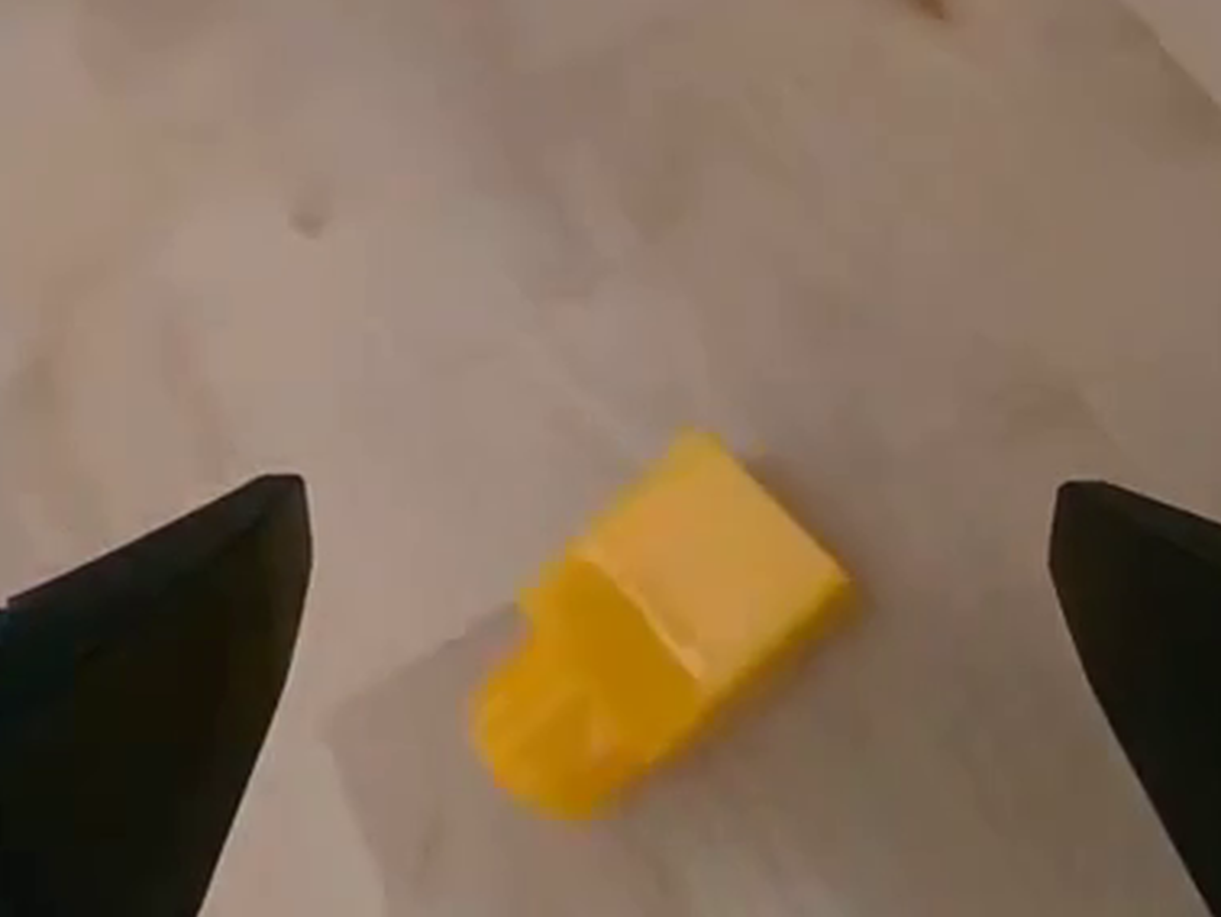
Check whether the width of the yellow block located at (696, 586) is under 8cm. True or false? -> true
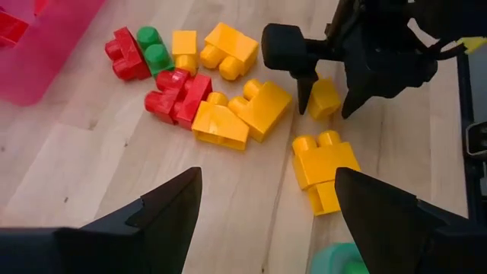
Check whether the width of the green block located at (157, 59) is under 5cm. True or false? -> true
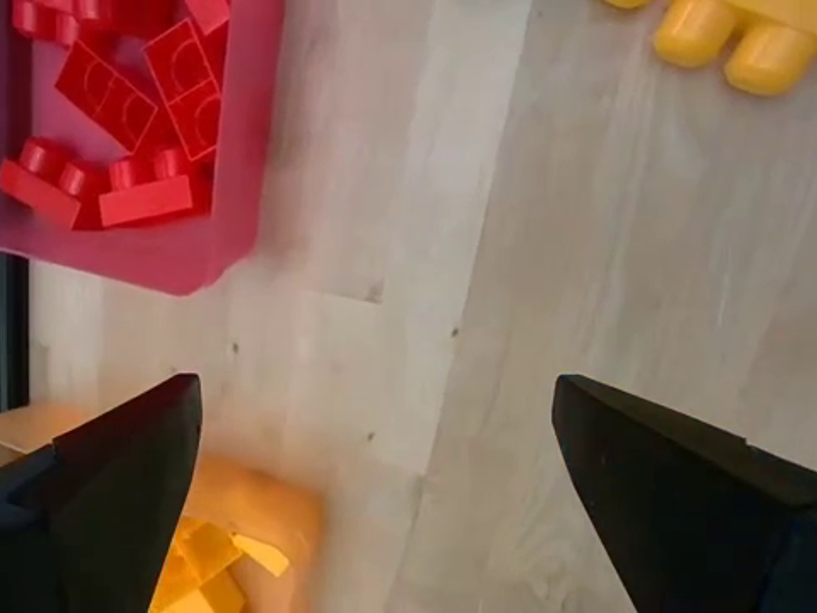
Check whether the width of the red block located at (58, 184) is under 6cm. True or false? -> true
